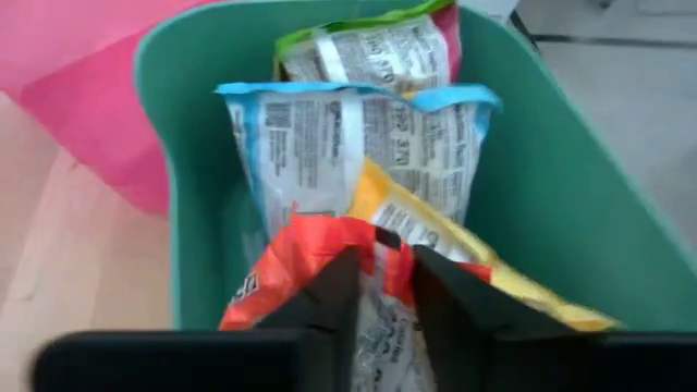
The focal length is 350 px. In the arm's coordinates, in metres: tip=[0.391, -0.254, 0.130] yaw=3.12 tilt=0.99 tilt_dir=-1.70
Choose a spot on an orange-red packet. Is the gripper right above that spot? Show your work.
Orange-red packet: at (300, 267)
Where the gripper would land: (384, 256)
Offset right in the image ≈ -0.026 m
Offset up in the image ≈ -0.007 m
Image right, in the arm's axes = (cos(yaw), sin(yaw)) = (cos(3.12), sin(3.12)) = (-1.000, 0.022)
Image up, in the arm's axes = (-sin(yaw), cos(yaw)) = (-0.022, -1.000)
Move = offset right * image right + offset up * image up = -0.026 * (-1.000, 0.022) + (-0.007) * (-0.022, -1.000) = (0.026, 0.006) m
Target = tip + move = (0.391, -0.254) + (0.026, 0.006) = (0.417, -0.248) m
Distance to move = sqrt(0.026^2 + 0.006^2) = 0.027 m
Lined up (within 0.02 m)? 0.027 >= 0.02, so no
